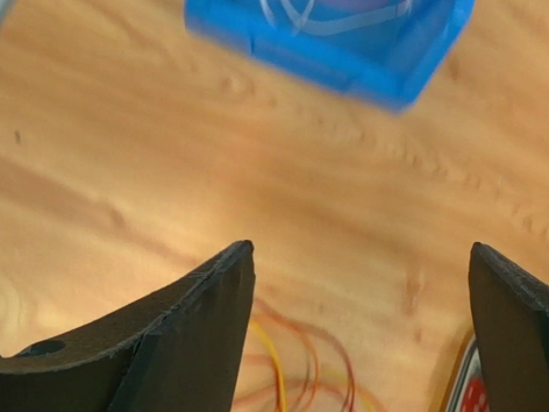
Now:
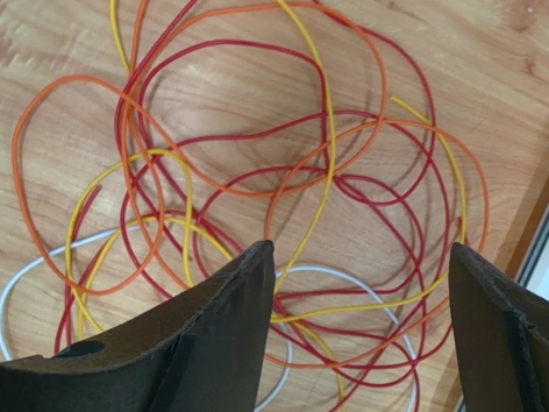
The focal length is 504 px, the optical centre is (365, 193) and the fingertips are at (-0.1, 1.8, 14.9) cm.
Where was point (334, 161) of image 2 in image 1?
out of view
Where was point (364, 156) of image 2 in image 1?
[307, 409]
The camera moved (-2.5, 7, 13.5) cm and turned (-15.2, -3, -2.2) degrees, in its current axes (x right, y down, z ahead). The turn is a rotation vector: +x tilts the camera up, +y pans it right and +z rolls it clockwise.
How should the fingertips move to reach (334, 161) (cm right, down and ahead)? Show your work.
Match in image 1: out of view, so can't triangulate
Depth by eye ≈ 22.5 cm
Right of the camera = (x - centre x) · depth / focal length = (334 - 365) · 22.5 / 504 = -1.4 cm
Down from the camera = (y - centre y) · depth / focal length = (161 - 193) · 22.5 / 504 = -1.4 cm
Offset = (right, down, depth) - fingertips = (-1.4, -1.4, 22.5) - (-0.1, 1.8, 14.9) = (-1.3, -3.2, 7.6) cm
Between the fingers? no
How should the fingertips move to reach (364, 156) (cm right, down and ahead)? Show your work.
Match in image 1: (307, 409)
Lens distortion: small
Corrected for the turn = (307, 409) rotated by (15.2, 3, 2.2) degrees = (332, 262)
Parallax in y = 262 - 156 = 106 px
Pixels from centre = 262 - 193 = 69 px
Depth = (focal length · move down - pixels from centre · move ahead) / parallax = (504 · 7 - 69 · 13.5) / 106 = (3528 - 931.5) / 106 = 2596.5 / 106 = 24.5 cm
Right of the camera = (x - centre x) · depth / focal length = (364 - 365) · 24.5 / 504 = 0.0 cm
Down from the camera = (y - centre y) · depth / focal length = (156 - 193) · 24.5 / 504 = -1.8 cm
Offset = (right, down, depth) - fingertips = (0.0, -1.8, 24.5) - (-0.1, 1.8, 14.9) = (0.1, -3.6, 9.6) cm
Between the fingers? no
